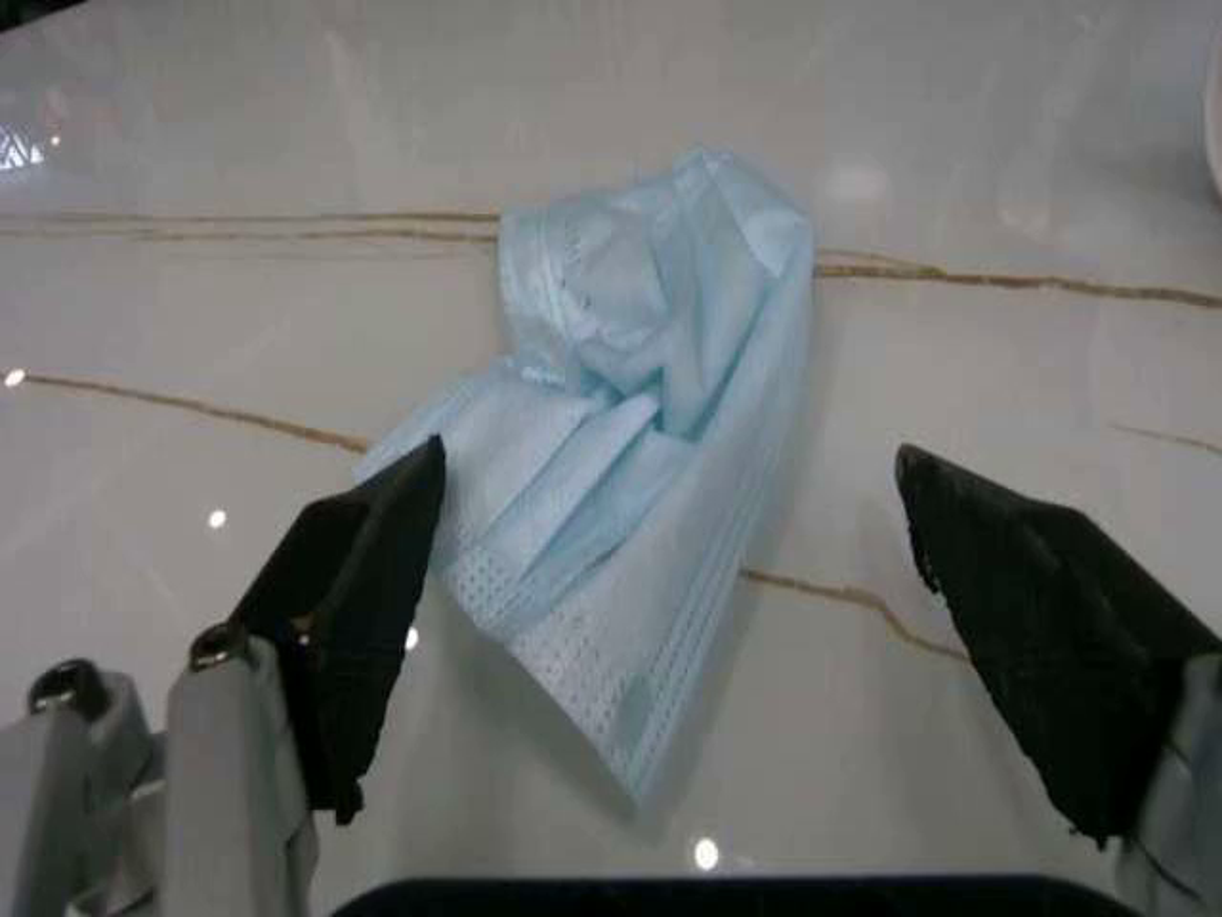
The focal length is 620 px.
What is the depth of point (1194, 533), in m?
0.12
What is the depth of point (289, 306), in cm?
20.7
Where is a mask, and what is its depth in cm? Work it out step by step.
Pixel: (631, 461)
Edge pixels: (458, 386), (762, 511)
Span in pixels = sqrt((762 - 458)^2 + (511 - 386)^2) = 329 px
True span ≈ 7.7 cm
Depth = focal length * true span / span in pixels = 620 * 7.7 / 329 = 14.5 cm
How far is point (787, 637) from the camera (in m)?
0.12
